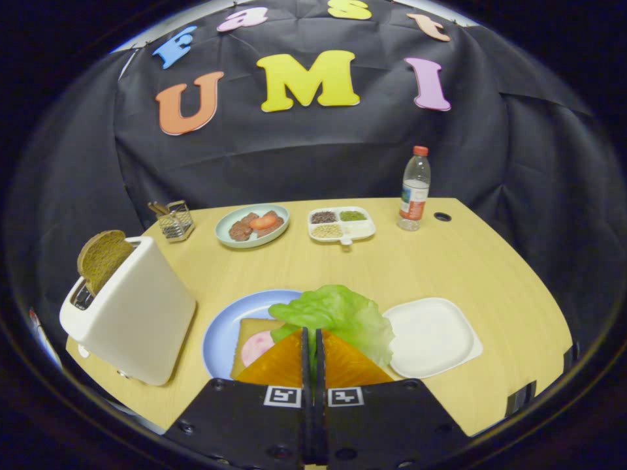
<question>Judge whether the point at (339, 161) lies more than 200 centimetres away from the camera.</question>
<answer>No</answer>
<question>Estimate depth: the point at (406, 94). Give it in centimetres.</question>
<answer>55.5</answer>
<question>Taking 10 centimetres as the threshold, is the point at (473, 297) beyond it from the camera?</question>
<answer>Yes</answer>
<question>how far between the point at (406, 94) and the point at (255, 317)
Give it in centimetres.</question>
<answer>91.7</answer>
